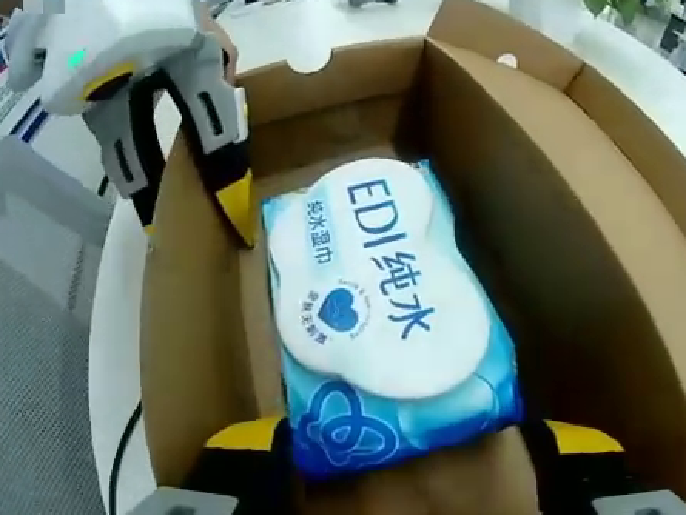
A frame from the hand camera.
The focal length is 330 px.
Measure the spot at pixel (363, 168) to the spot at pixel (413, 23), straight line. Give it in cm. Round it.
about 45 cm
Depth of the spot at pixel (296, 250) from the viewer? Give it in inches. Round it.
about 5 in
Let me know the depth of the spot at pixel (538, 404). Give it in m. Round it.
about 0.13 m
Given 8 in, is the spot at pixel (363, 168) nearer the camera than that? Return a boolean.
true
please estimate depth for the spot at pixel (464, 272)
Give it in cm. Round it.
about 11 cm
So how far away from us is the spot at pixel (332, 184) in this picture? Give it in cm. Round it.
about 14 cm
